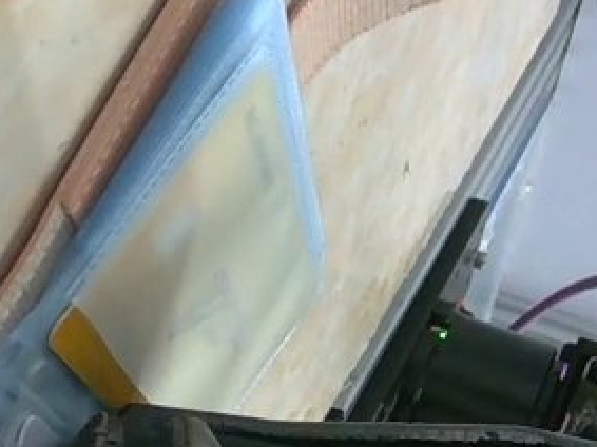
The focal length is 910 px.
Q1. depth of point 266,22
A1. 14.7cm.

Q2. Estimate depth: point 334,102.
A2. 23.6cm.

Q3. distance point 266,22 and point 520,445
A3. 8.1cm.

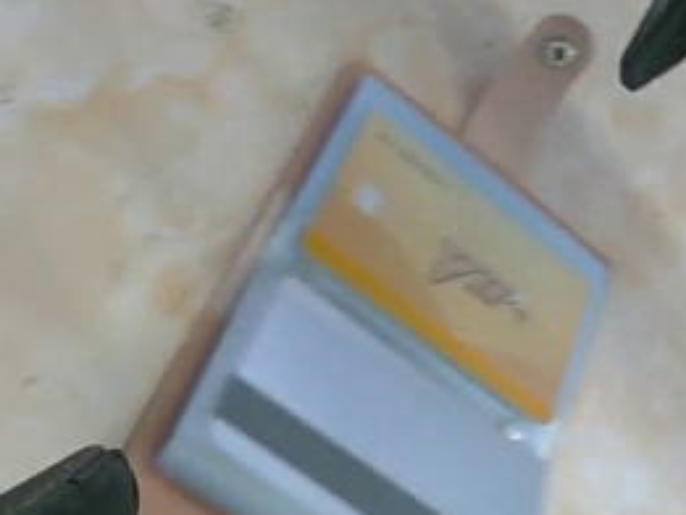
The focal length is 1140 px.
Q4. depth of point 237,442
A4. 24.5cm.

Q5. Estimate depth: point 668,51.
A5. 26.6cm.

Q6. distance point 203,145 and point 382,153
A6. 4.9cm.

